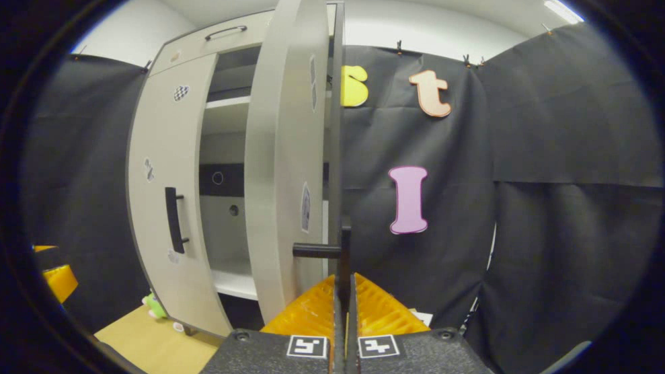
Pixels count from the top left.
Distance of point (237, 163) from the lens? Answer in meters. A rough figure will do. 0.68
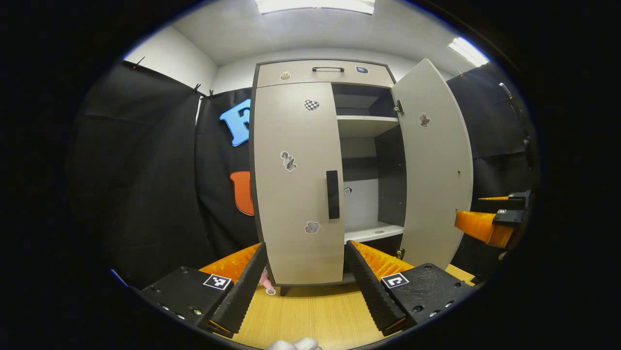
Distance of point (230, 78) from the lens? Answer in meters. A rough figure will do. 1.19
